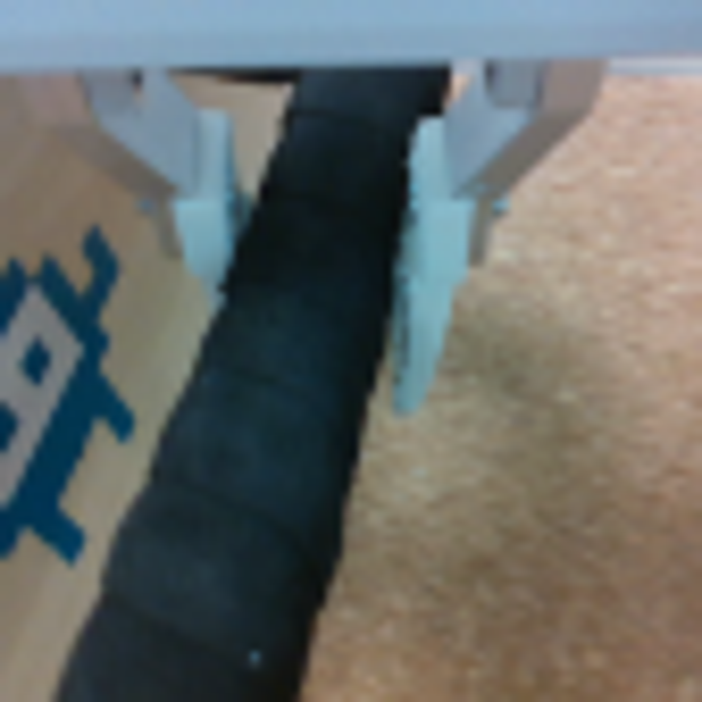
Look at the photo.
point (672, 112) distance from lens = 36.1cm.
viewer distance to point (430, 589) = 27.0cm.
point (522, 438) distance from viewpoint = 29.2cm.
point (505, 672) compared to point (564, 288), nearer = Point (505, 672).
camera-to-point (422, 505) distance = 28.5cm.
